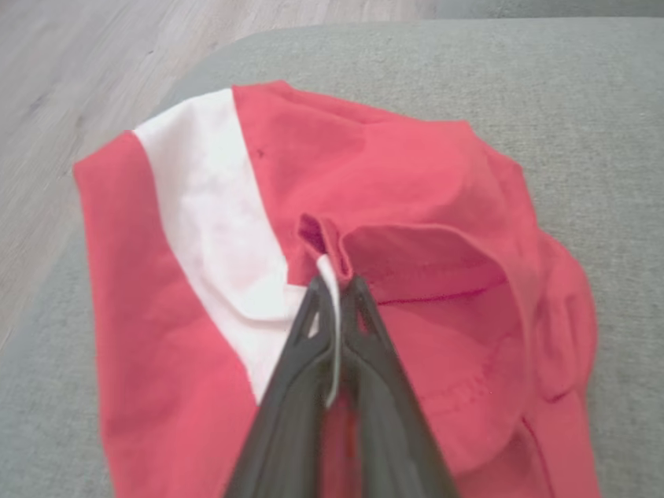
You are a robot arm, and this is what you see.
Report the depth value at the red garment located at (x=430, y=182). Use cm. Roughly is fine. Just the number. 11
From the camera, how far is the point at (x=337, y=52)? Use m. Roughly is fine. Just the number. 0.24
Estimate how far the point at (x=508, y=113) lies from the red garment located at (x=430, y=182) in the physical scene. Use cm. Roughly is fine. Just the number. 10
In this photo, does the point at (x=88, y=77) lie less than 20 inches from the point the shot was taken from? No.
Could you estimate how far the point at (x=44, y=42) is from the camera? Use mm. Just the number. 1066
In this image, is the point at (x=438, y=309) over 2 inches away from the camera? Yes.
